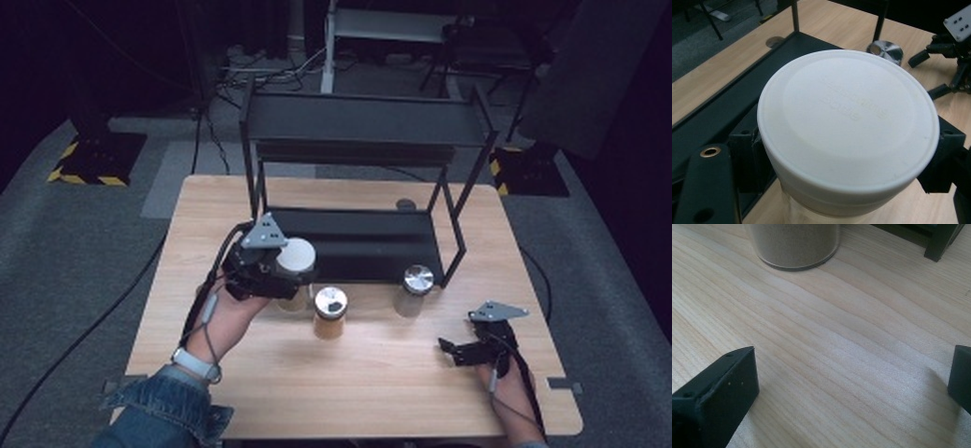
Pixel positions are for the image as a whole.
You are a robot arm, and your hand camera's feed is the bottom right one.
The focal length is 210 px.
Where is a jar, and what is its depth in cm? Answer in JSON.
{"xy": [793, 242], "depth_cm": 12.1}
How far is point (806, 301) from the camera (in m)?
0.130
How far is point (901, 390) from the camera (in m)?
0.104
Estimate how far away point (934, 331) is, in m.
0.120
